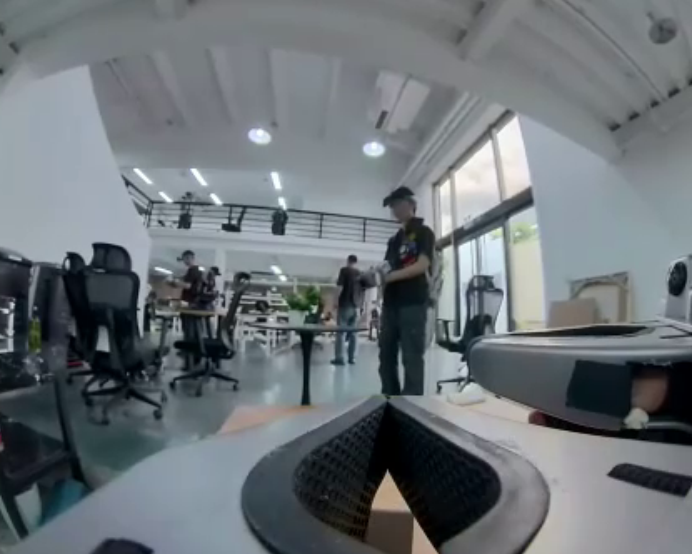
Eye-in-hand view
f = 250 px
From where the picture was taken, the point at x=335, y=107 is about 477 centimeters away.
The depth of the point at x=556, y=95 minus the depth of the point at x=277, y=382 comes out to -132 centimeters.
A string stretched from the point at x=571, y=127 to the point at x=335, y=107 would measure 462 centimeters.
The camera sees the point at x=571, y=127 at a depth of 139 centimeters.
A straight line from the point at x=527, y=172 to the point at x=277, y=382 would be 454 centimeters long.
